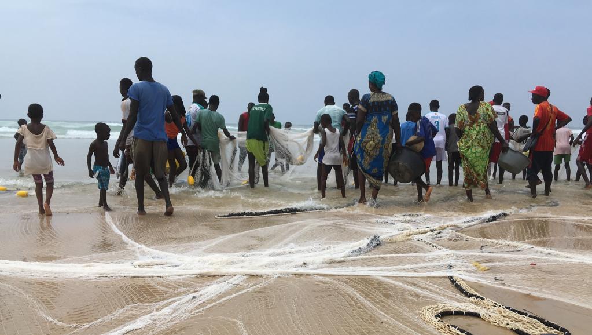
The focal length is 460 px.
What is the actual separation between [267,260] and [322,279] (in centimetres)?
54

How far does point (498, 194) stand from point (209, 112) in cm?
541

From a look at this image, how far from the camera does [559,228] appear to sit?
198 inches

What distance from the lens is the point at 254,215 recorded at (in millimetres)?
5840

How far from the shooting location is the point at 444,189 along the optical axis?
29.8ft

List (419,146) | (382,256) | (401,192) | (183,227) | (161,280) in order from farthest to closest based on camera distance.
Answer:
1. (401,192)
2. (419,146)
3. (183,227)
4. (382,256)
5. (161,280)

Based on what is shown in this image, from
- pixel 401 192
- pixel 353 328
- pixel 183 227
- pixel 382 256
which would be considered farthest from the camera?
pixel 401 192

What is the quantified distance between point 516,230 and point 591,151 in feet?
19.1

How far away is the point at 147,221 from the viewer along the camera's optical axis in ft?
18.3

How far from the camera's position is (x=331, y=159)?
7645 mm

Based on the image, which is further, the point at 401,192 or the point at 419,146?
the point at 401,192

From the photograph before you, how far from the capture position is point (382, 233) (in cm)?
460

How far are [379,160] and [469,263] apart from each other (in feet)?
10.4

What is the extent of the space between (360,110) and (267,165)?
2.83 meters

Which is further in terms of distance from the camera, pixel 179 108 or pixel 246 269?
pixel 179 108

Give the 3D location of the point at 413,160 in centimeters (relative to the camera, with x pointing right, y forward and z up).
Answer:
(166, 652, 10)

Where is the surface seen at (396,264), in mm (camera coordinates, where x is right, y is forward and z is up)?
(789, 3613, -755)

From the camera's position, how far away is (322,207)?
21.4 feet

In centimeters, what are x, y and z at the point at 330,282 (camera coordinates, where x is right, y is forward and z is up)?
(24, 314, -78)

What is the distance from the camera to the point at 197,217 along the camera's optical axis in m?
5.88

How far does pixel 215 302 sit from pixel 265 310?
1.05ft

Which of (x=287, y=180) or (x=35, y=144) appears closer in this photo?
(x=35, y=144)

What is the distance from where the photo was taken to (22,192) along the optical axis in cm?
757
